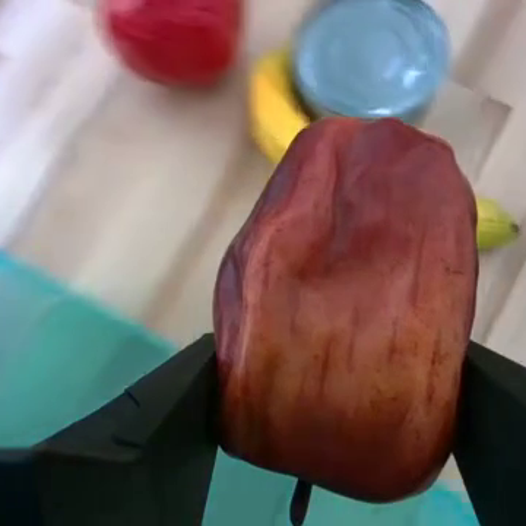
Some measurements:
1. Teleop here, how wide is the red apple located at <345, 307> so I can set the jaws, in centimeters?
Around 4.8 centimeters
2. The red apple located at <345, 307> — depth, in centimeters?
Around 8.3 centimeters
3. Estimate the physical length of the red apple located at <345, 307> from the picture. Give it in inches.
Around 2.8 inches
